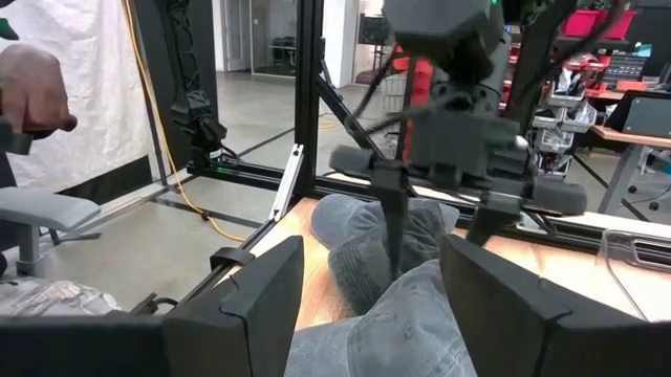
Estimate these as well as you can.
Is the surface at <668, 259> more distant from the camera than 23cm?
yes
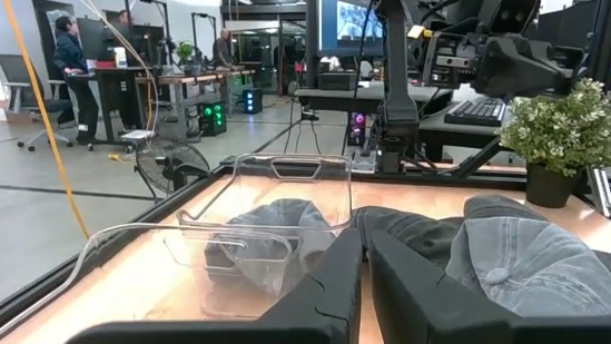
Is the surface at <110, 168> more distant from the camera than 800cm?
no
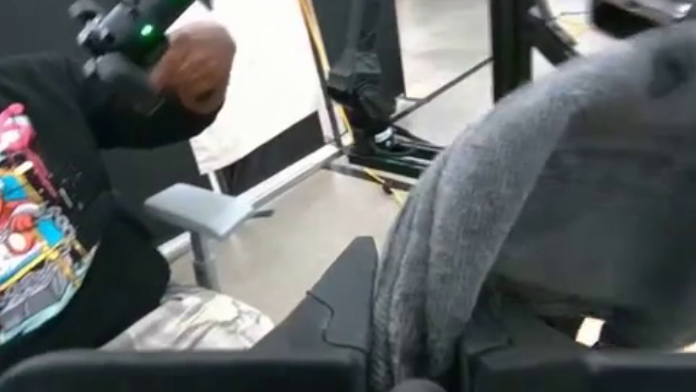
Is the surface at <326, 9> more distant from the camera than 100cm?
yes
